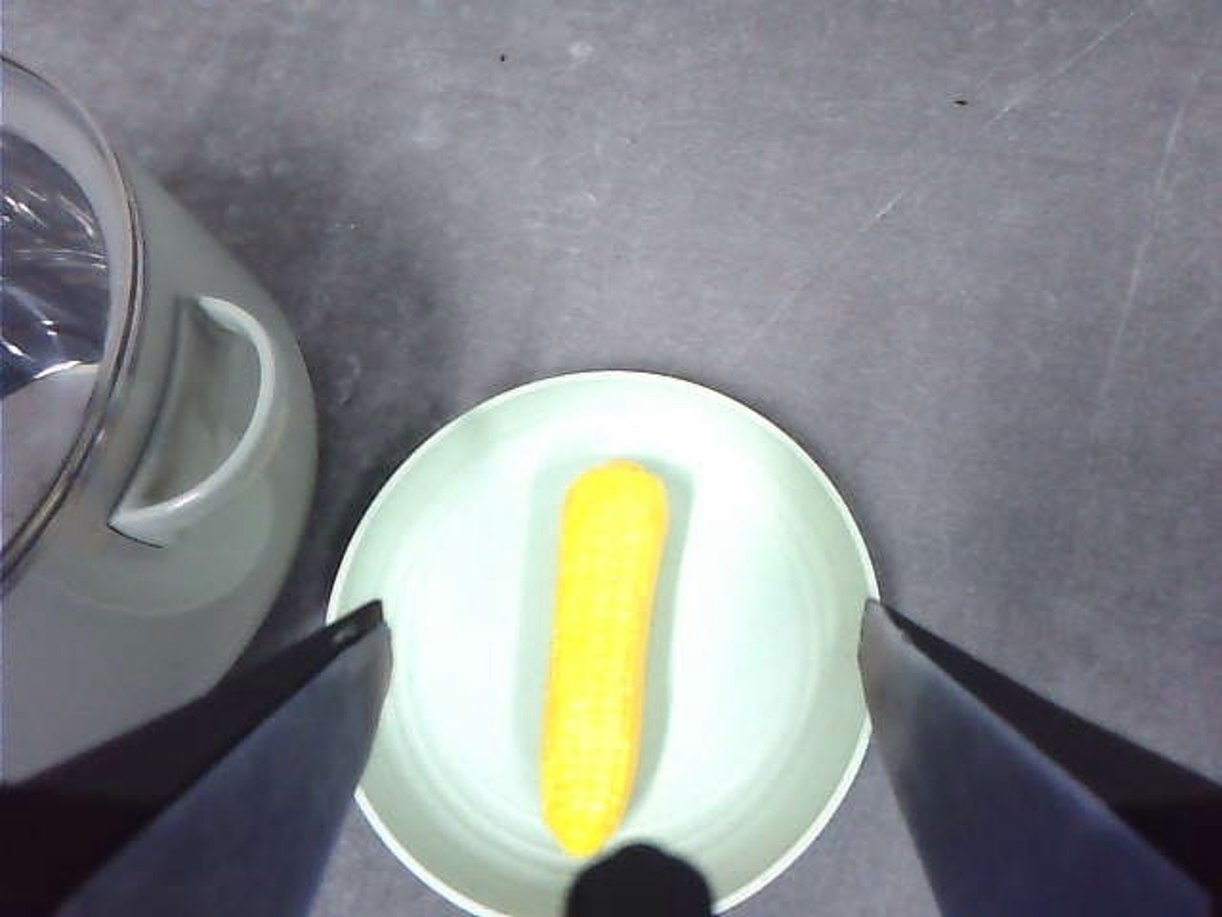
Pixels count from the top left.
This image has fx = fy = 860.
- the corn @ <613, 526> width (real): 3.2 centimeters
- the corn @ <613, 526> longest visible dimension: 13.6 centimeters
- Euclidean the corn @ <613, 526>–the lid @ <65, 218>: 23.7 centimeters
